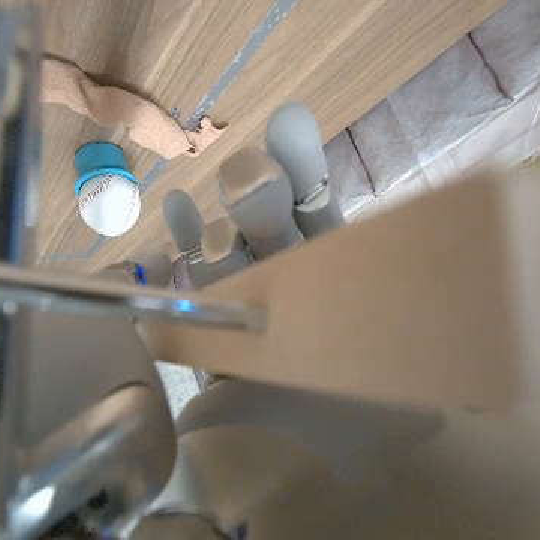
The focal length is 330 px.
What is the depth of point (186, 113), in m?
0.411
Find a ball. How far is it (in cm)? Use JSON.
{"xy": [108, 192], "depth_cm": 38.7}
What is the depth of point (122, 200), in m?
0.396
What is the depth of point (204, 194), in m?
0.618
